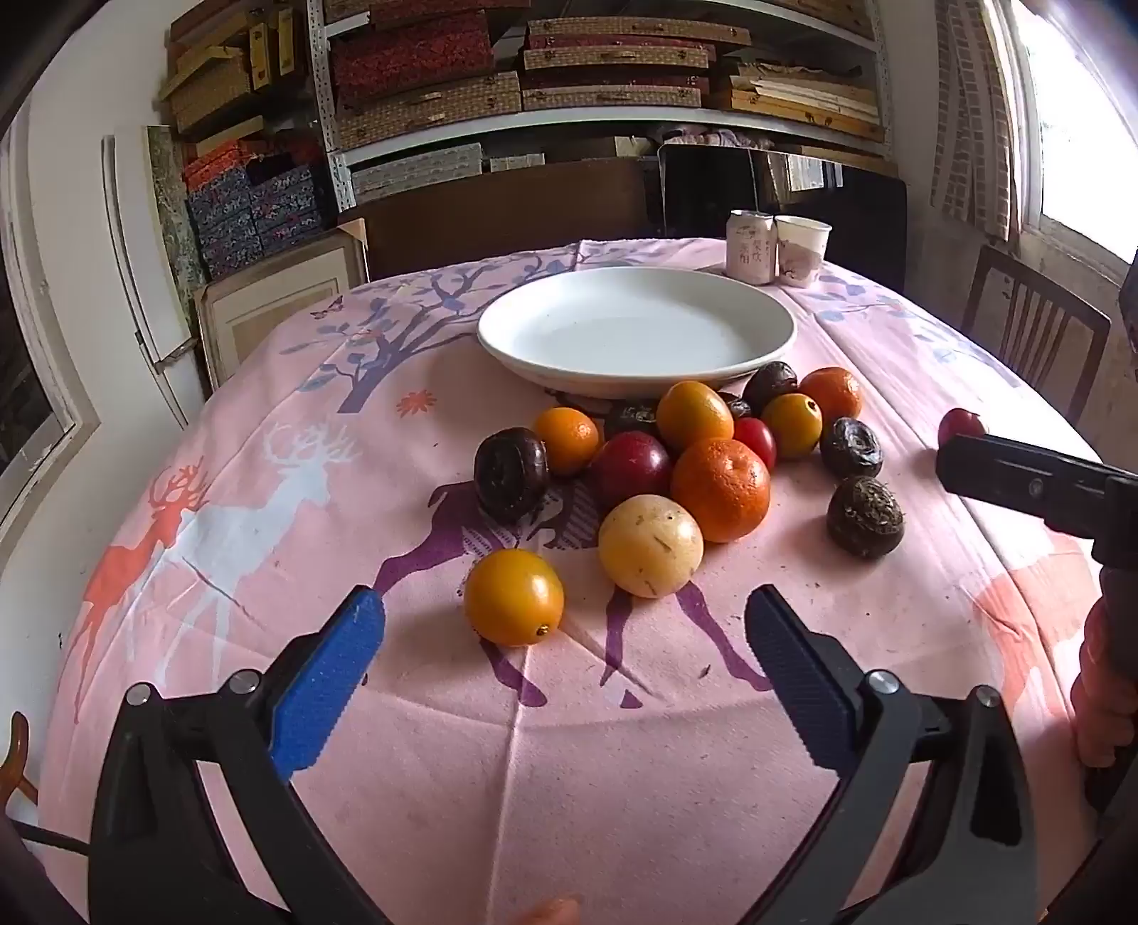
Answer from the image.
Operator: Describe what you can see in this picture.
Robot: A gripper with blue pads faces a table with a pink patterned cloth, where assorted round fruits and dark, wrinkled items lie in front of a white plate, with loaded shelves behind.
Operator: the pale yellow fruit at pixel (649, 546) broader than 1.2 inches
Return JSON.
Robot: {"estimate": true}
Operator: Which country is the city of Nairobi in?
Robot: Nairobi is in Kenya.
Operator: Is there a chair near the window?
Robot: Yes, there is a wooden chair near the window.
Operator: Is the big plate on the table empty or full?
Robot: Empty.
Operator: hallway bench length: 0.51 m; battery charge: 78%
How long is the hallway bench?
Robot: 0.51 m.
